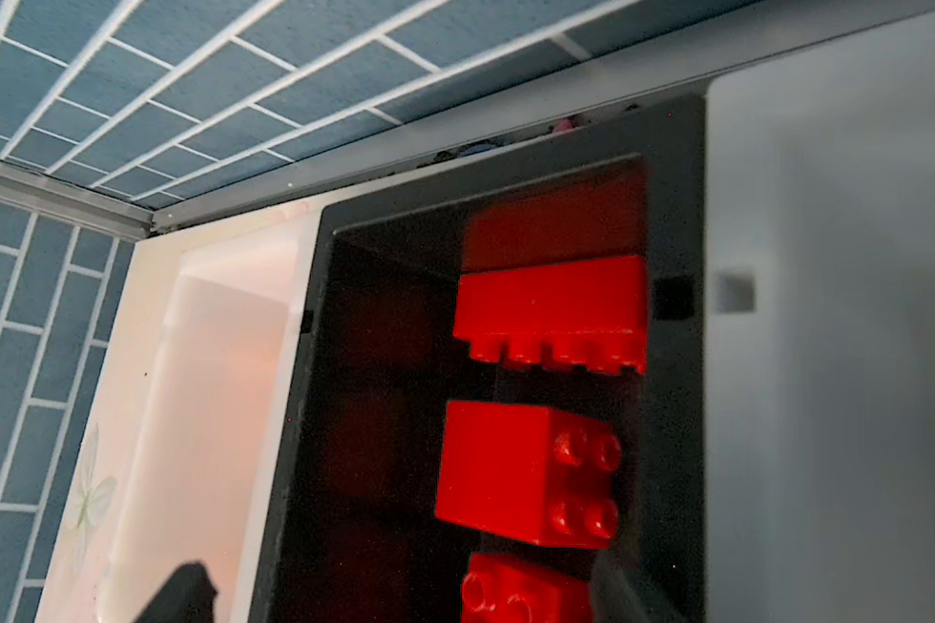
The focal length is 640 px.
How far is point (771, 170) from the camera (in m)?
0.101
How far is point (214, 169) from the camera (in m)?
0.499
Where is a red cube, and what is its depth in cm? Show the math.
Pixel: (527, 461)
Edges: (441, 464), (609, 483)
Apparent span = sqrt((609 - 441)**2 + (483 - 464)**2) = 169 px
True span ~ 4.7 cm
Depth = focal length * true span / apparent span = 640 * 4.7 / 169 = 17.8 cm
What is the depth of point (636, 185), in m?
0.130
